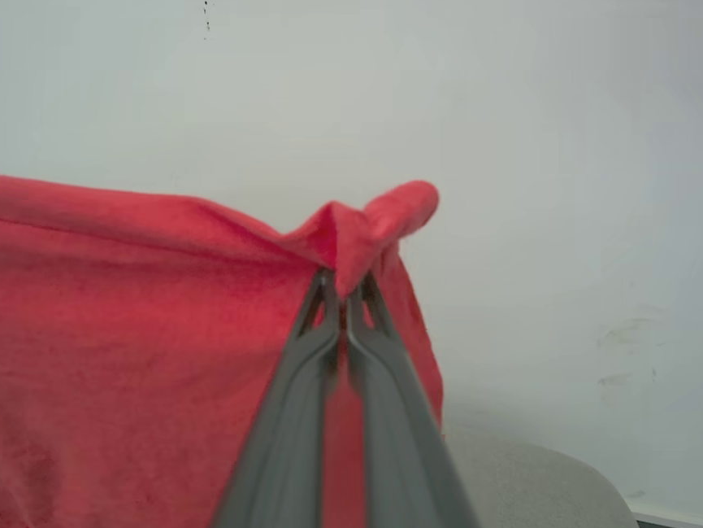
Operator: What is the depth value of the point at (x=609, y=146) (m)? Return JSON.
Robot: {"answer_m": 0.496}
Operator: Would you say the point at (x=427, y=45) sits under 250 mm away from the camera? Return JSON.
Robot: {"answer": false}
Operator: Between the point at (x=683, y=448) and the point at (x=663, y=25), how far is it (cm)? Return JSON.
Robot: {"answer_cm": 66.8}
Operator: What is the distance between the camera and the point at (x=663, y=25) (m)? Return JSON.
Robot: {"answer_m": 0.431}
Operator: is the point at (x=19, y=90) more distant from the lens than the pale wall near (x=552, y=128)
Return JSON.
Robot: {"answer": true}
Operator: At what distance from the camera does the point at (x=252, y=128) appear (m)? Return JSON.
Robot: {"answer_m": 0.575}
